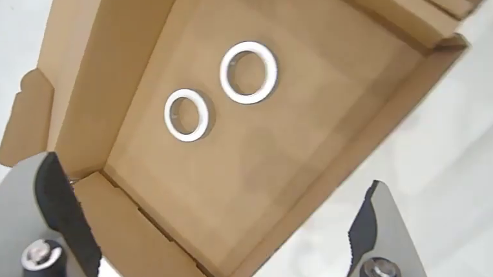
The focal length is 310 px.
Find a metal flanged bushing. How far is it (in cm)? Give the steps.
Location: (246, 48)
Opposite edges: (249, 41), (249, 104)
Span in pixels = 104 − 41 = 63 px
Physical span ≈ 5.0 cm
Distance = focal length × physical span ÷ span in pixels = 310 × 5.0 ÷ 63 = 24.6 cm
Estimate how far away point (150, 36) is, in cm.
29.4
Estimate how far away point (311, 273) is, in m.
0.286
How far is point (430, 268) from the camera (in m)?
0.235
